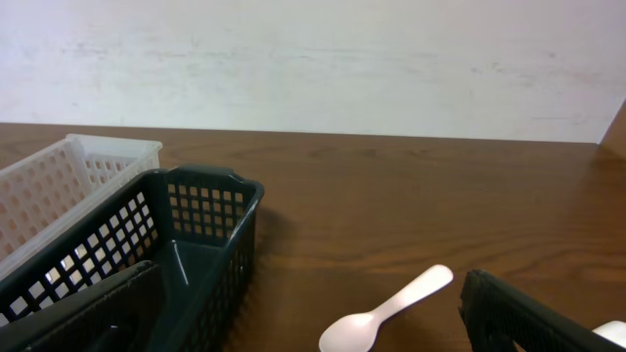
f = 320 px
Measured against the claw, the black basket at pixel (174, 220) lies left.
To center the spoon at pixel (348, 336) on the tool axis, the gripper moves 3.1 centimetres to the right and 15.5 centimetres down.
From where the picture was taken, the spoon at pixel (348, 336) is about 25.7 centimetres away.
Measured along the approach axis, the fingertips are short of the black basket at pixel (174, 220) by 20.9 centimetres.
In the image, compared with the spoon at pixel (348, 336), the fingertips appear higher.
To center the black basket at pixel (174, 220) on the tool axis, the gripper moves 14.4 centimetres to the left and 11.0 centimetres down.
